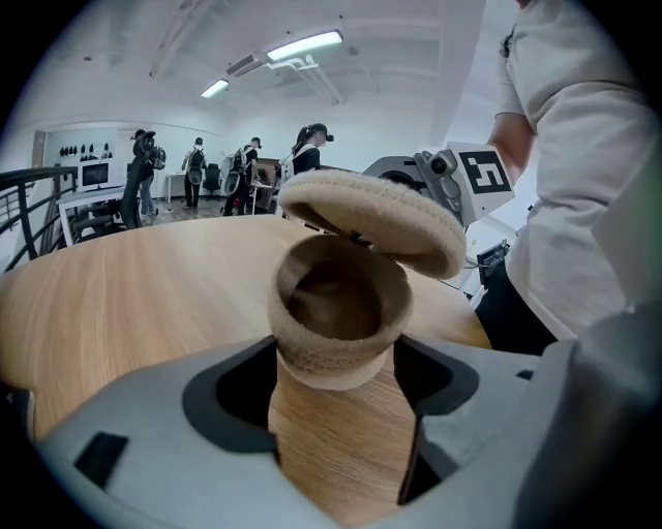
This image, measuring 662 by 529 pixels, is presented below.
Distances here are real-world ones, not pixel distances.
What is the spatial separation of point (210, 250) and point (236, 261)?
0.071m

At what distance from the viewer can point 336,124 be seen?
2450 millimetres

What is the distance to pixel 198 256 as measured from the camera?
0.232 m

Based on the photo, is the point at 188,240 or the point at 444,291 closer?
the point at 188,240

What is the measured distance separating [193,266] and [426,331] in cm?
40.6

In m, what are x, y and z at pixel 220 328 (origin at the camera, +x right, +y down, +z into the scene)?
(-0.123, 0.072, 0.140)

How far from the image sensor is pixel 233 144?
12.152 feet

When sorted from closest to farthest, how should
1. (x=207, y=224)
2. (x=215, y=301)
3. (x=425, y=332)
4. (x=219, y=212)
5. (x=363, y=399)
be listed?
(x=363, y=399) → (x=215, y=301) → (x=425, y=332) → (x=207, y=224) → (x=219, y=212)

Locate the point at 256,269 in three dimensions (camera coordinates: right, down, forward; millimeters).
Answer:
(-139, 14, 260)

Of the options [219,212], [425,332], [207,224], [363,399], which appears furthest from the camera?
[219,212]

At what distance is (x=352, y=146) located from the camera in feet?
8.130

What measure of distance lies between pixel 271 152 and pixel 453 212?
4430mm

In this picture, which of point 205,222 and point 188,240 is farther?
point 205,222

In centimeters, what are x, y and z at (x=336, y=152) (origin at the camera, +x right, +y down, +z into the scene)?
(4.6, -210.2, 264.4)

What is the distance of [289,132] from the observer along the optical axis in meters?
2.903

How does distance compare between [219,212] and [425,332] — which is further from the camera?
[219,212]

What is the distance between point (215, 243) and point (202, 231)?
8.8cm

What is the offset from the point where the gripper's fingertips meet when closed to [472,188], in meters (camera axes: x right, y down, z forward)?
(0.135, -0.130, 0.012)

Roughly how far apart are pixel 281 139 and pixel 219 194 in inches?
120.35

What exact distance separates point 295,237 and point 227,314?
0.346 m

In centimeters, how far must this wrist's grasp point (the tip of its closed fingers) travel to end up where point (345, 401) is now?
7.3

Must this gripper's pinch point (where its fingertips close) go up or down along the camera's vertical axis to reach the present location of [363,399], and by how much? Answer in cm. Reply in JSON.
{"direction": "down", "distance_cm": 7.6}

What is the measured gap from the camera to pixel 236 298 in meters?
0.186

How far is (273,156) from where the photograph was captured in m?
3.268

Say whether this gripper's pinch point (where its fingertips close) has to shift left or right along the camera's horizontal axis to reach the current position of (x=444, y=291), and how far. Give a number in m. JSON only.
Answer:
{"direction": "right", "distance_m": 0.310}

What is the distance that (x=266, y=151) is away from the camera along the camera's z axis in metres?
3.303

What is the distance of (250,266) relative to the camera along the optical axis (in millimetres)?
264
